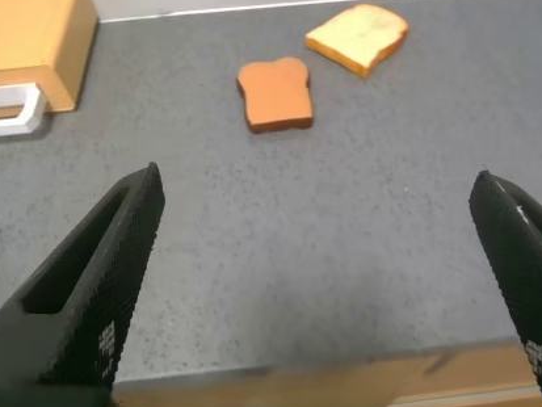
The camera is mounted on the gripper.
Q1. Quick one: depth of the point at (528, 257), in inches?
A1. 3.7 in

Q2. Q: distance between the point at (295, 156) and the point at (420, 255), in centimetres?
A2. 18.4 cm

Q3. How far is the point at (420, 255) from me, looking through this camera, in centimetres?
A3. 43.1 cm

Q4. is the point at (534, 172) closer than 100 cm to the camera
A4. yes

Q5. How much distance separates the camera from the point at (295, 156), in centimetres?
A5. 51.3 cm

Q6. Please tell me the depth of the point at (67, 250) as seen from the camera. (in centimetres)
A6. 9.1 cm

